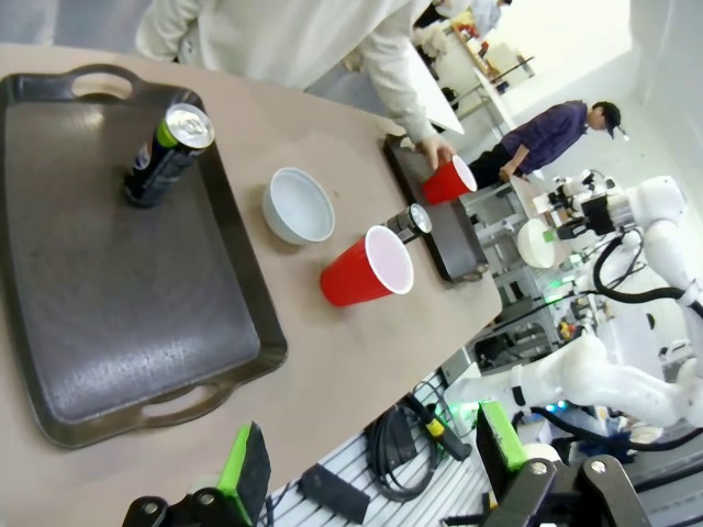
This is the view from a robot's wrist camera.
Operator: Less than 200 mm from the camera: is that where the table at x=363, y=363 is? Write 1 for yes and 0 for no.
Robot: 0
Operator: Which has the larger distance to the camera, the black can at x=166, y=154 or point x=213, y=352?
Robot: Point x=213, y=352, I'd say.
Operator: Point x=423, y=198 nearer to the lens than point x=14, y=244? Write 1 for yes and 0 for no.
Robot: 0
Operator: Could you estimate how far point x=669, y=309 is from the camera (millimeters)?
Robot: Point x=669, y=309 sits about 3126 mm away.
